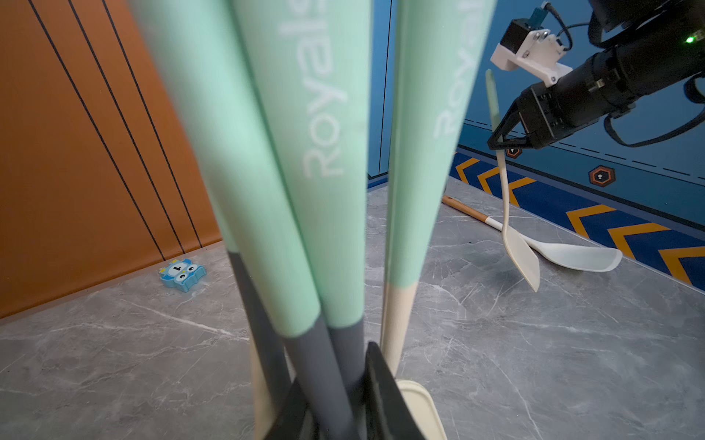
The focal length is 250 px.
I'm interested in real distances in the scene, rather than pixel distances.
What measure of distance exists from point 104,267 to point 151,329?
0.203m

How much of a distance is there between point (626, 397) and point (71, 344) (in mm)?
742

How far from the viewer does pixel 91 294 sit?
42.5 centimetres

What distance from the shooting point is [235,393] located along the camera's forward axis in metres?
0.307

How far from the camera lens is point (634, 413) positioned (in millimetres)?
289

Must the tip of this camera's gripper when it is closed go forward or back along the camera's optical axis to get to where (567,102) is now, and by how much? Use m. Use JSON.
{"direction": "forward", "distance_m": 0.178}

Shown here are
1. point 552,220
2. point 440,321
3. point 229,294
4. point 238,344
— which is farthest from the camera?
point 552,220

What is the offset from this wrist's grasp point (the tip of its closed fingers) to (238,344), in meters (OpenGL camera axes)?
(-0.154, -0.123, -0.261)

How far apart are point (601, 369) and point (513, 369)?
11.7cm

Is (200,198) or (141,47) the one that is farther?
(200,198)

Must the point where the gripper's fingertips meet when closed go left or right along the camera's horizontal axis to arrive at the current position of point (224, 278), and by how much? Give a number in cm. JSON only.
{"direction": "left", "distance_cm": 22.3}

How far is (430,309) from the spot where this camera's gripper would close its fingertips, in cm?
34.8

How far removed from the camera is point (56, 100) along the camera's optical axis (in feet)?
1.134

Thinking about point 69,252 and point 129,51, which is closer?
point 129,51

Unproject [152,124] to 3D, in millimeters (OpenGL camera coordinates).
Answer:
(-330, 148, -423)

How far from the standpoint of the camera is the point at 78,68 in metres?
0.347

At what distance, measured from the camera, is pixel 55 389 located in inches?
12.11

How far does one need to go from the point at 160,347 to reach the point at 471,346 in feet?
1.459

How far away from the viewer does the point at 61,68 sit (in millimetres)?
337

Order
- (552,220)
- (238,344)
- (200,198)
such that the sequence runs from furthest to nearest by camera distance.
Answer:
(552,220) > (200,198) > (238,344)

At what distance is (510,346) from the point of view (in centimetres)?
35.3

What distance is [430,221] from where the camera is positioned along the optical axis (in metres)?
0.053

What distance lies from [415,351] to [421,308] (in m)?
0.072

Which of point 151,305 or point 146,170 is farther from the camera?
point 146,170

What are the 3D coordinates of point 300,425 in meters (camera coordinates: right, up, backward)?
(-0.011, -0.048, -0.061)

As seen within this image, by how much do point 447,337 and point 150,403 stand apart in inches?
15.54

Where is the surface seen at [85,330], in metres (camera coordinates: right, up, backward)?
(-0.393, -0.163, -0.372)
